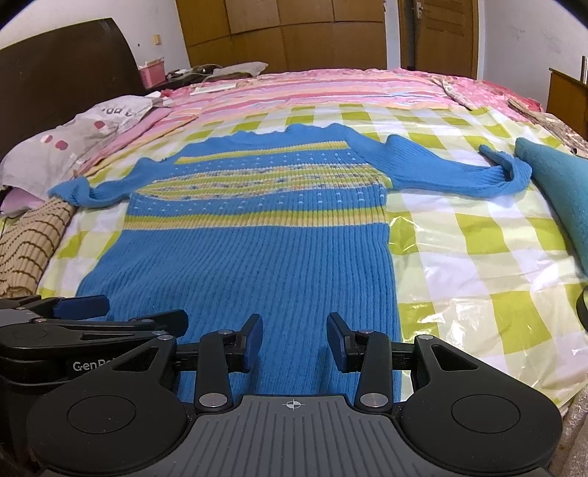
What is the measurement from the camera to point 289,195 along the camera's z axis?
0.31 metres

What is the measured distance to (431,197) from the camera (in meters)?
0.29

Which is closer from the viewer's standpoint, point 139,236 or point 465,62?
point 139,236

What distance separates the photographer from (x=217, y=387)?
6.1 centimetres

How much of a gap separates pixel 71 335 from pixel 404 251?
0.26 meters

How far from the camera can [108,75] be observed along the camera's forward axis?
906 millimetres

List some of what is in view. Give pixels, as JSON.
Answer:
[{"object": "teal cloth", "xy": [558, 183]}]

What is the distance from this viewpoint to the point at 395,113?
20.00 inches

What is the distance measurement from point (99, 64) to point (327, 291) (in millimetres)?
1483

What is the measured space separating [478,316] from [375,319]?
9.2 cm

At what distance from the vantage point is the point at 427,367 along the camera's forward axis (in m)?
0.07

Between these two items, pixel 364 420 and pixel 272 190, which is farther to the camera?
pixel 272 190

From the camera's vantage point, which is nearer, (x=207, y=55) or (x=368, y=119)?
(x=368, y=119)

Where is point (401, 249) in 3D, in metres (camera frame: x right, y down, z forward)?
(0.101, -0.004, 0.246)

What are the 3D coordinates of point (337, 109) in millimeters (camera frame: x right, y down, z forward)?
(95, -319, 543)

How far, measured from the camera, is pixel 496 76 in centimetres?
178.1

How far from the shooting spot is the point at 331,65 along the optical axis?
73.74 inches

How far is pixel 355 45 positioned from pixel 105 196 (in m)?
2.25
